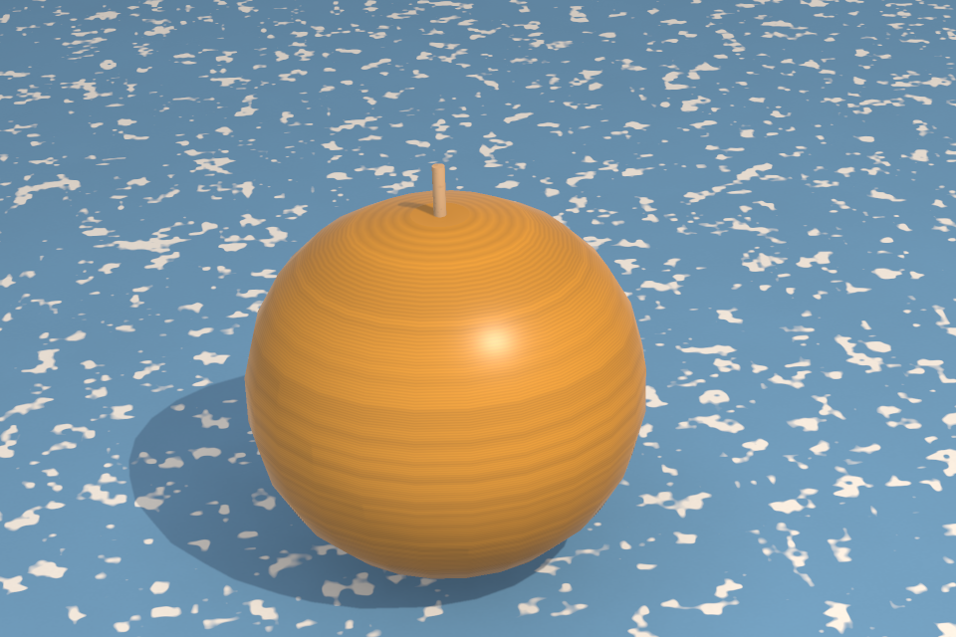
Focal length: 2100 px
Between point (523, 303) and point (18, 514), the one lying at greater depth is point (18, 514).
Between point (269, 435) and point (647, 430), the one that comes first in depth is point (269, 435).
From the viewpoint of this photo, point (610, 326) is 0.40 metres away.
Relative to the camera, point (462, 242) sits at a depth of 0.40 metres.
